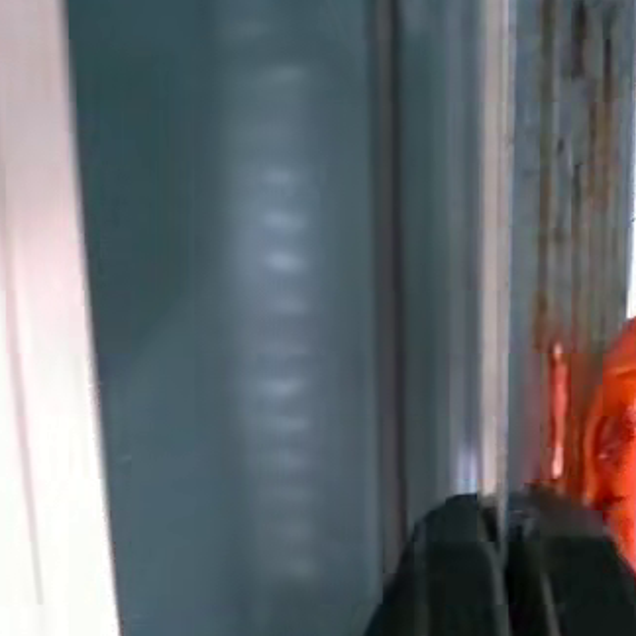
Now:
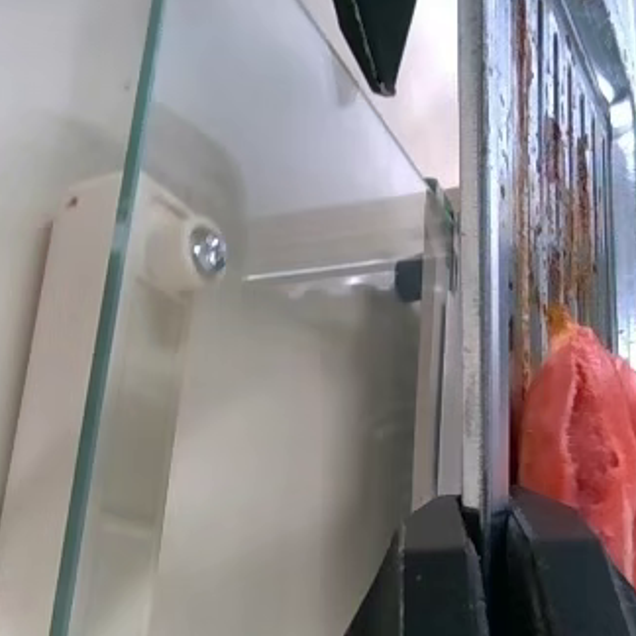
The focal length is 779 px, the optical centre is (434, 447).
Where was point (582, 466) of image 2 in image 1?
moved
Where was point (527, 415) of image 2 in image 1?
moved
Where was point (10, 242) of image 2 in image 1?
out of view
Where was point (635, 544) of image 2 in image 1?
moved
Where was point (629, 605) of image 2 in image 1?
on the gripper
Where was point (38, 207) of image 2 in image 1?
out of view
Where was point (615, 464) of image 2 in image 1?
moved
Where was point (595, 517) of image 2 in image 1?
moved
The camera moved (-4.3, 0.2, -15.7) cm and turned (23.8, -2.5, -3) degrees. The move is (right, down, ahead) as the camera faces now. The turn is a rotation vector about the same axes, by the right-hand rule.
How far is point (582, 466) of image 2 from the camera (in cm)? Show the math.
Match in image 1: it moved, so can't triangulate
Estimated depth ≈ 11.3 cm
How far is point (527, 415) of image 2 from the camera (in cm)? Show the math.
Match in image 1: it moved, so can't triangulate
Estimated depth ≈ 11.2 cm
